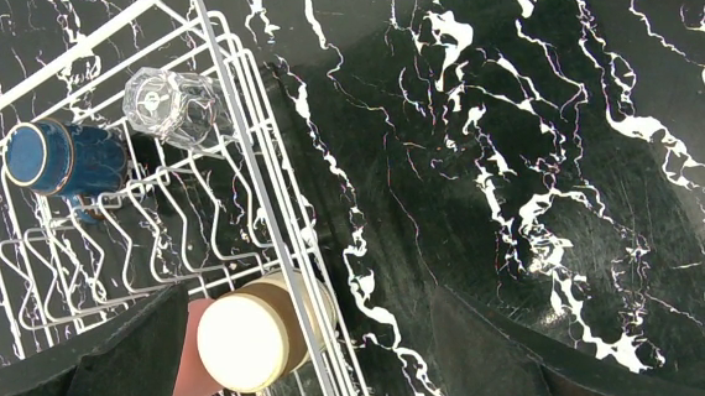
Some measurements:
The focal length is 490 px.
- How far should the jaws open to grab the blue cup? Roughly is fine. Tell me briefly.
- Something like 60mm.
